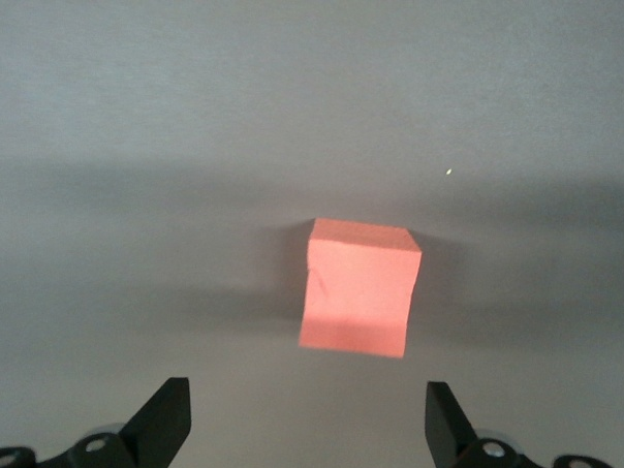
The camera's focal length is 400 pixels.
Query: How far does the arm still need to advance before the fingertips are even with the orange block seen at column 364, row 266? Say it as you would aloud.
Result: forty-five millimetres
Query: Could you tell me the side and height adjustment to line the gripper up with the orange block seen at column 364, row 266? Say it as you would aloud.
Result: right by twenty-six millimetres, up by fifty-one millimetres
